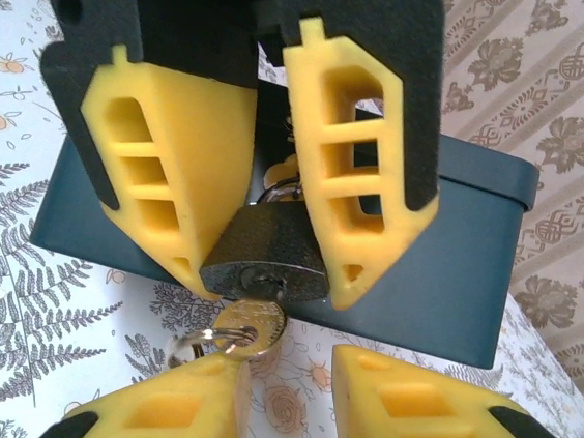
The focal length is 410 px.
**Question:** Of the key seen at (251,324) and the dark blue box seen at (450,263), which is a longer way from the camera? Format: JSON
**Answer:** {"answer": "dark blue box"}

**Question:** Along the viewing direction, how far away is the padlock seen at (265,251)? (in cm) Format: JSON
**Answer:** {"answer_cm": 9.6}

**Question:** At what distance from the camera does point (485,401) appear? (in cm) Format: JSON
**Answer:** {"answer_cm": 6.6}

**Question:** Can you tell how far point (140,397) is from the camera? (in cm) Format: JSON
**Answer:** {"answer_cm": 6.8}

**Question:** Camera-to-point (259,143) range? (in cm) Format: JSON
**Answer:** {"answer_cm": 13.3}

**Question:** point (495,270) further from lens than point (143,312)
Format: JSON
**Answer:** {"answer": false}

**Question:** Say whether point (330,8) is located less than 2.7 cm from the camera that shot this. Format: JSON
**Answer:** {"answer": false}

